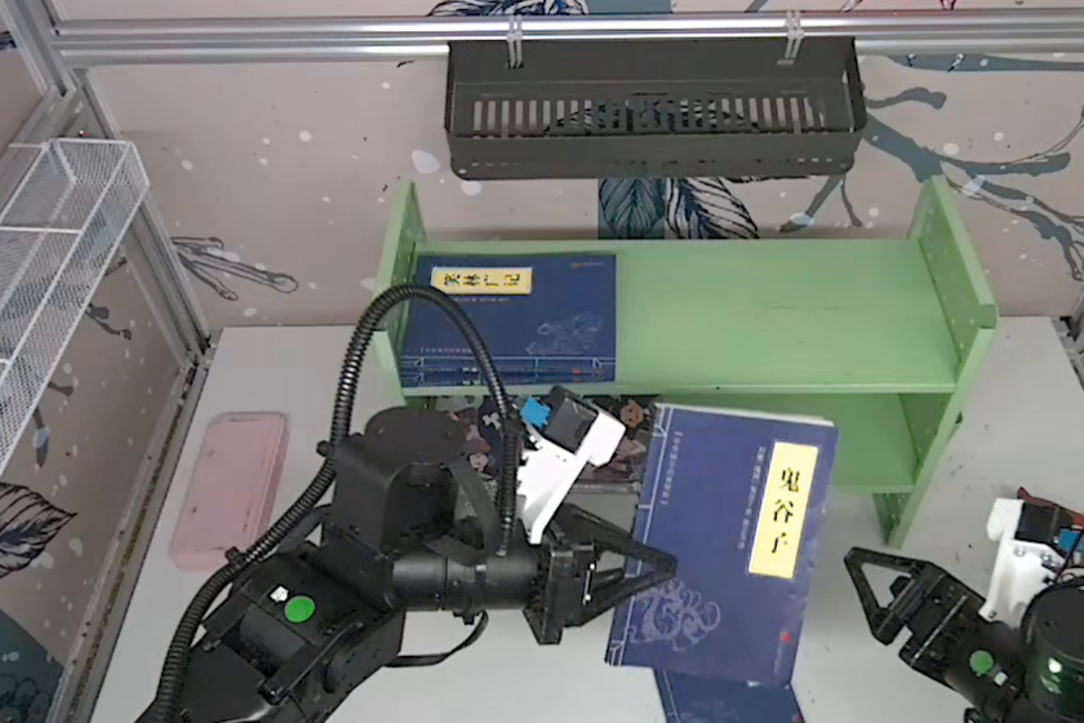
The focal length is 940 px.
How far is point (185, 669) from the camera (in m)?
0.468
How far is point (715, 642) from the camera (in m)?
0.639
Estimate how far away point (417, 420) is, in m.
0.537
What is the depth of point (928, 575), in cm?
64.0
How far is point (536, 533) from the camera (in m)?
0.569
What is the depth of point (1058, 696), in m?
0.545
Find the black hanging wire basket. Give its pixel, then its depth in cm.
(520, 109), 94.9 cm
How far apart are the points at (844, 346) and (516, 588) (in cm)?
41.6
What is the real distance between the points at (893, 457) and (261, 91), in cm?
77.3
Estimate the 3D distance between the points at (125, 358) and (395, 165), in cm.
40.5
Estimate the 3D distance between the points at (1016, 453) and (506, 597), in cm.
76.7
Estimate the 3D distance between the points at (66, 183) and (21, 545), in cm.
36.1
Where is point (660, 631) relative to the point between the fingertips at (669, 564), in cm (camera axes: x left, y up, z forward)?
0.6, -4.6, 0.5
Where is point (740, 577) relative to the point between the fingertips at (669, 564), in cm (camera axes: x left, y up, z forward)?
-4.8, -0.9, 0.4
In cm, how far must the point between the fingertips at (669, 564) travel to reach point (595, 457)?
10.4
